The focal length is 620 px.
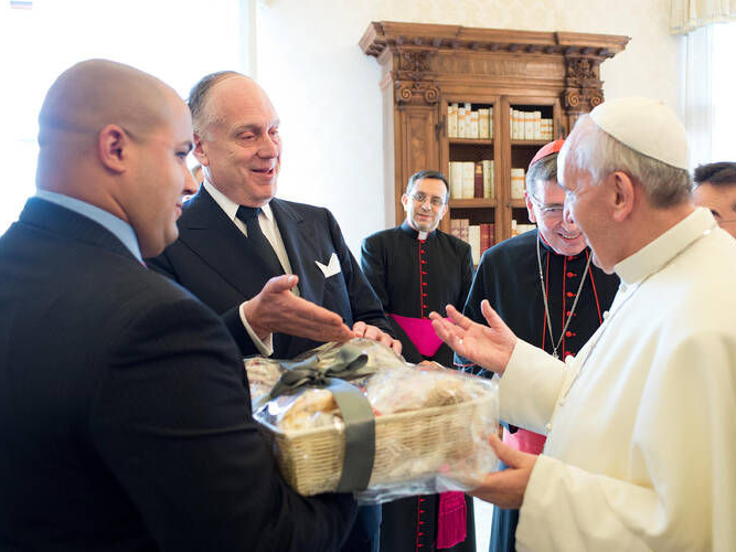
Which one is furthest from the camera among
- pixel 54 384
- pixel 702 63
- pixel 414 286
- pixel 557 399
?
pixel 702 63

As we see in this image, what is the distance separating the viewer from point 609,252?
60.0 inches

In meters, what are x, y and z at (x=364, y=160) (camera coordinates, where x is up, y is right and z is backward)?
(1.11, -0.03, -5.94)

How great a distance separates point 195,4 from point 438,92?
2191 millimetres

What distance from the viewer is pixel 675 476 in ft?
3.87

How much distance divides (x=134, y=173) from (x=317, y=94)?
5.01 meters

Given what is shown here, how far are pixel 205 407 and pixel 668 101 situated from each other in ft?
22.8

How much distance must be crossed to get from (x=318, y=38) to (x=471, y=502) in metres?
4.34

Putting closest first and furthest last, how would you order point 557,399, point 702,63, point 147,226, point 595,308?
1. point 147,226
2. point 557,399
3. point 595,308
4. point 702,63

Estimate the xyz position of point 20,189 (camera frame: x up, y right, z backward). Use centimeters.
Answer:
(62, -248, -447)

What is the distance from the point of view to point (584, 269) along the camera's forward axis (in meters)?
2.68

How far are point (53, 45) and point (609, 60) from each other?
5246 millimetres

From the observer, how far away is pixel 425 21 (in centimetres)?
599

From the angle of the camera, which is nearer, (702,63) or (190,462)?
(190,462)

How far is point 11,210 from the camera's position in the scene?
445cm

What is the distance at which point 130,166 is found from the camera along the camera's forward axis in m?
1.03

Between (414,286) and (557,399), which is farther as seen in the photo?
(414,286)

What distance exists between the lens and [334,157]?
5893 mm

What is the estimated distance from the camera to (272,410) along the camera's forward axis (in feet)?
3.58

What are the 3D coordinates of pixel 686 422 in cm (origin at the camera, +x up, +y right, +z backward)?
(-29, 63, -121)

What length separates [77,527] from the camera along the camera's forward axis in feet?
3.04

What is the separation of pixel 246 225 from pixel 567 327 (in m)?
1.49
